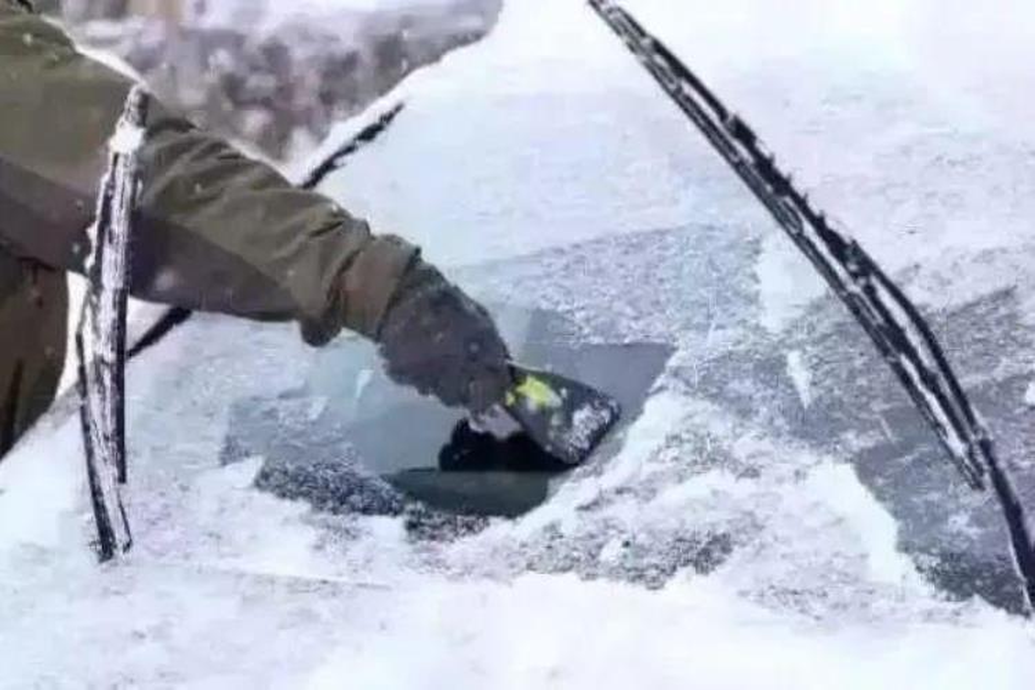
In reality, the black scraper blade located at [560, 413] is 0.09 meters wide.
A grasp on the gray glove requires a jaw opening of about 0.10 meters.
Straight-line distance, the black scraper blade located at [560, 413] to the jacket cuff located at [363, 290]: 0.22 meters.
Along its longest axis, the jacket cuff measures 0.12 meters.
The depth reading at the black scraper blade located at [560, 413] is 2.42 meters.
